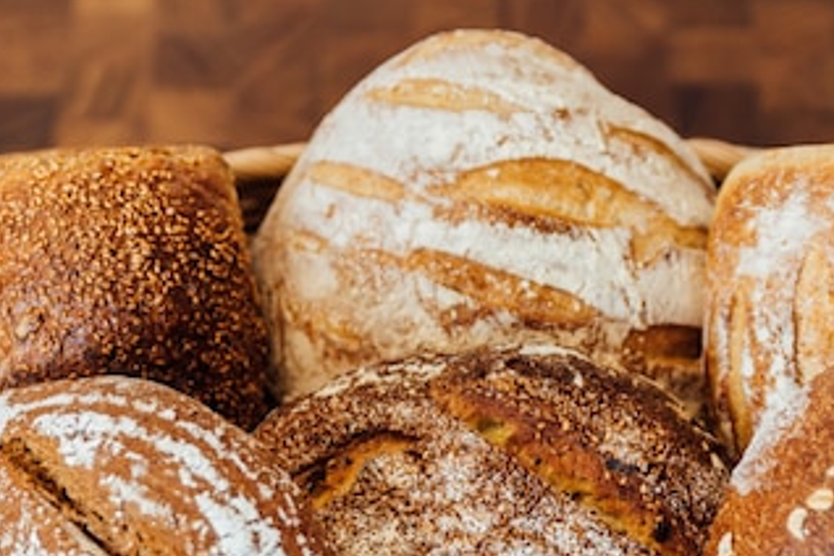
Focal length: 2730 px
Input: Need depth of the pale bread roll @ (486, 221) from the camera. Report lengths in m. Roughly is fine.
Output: 1.23
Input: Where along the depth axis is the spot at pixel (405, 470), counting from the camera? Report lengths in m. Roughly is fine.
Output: 1.15
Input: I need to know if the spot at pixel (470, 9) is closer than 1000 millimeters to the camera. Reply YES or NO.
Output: NO
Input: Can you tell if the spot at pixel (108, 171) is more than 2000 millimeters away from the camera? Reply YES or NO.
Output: NO
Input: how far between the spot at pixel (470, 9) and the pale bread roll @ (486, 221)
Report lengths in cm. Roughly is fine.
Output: 39
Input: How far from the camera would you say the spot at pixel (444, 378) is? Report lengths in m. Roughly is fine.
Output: 1.16
